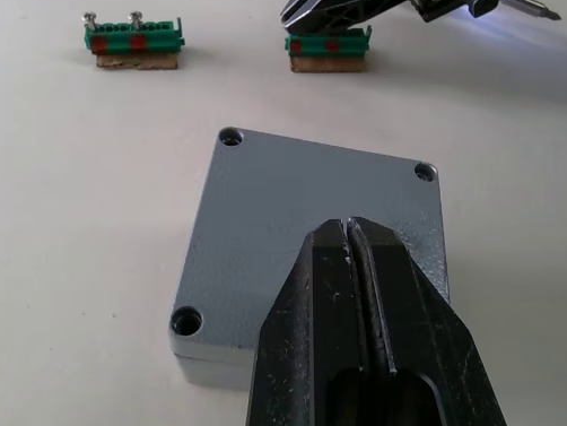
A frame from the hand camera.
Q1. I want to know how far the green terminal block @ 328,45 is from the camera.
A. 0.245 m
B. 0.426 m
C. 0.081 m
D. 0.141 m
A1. A

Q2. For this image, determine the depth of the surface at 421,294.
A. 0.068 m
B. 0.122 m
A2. A

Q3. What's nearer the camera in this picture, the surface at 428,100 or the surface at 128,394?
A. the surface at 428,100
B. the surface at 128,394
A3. B

